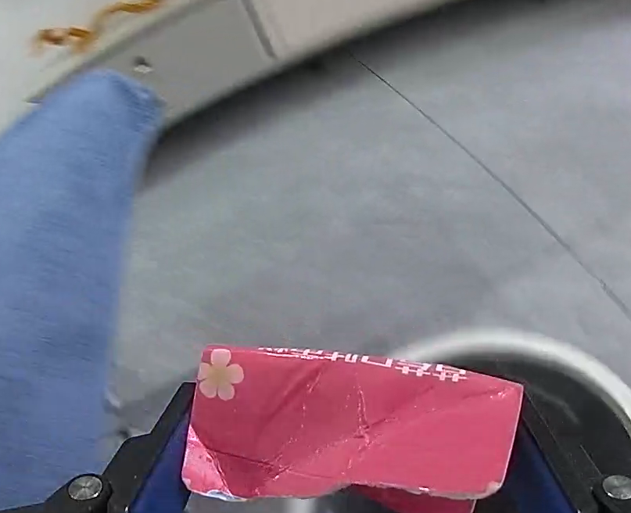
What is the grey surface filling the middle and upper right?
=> Floor
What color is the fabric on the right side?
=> Left
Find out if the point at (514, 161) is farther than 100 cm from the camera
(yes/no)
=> No.
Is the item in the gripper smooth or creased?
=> It is creased and crumpled.
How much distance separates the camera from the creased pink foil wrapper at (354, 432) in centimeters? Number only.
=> 9
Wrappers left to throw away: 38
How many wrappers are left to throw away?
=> 38 wrappers
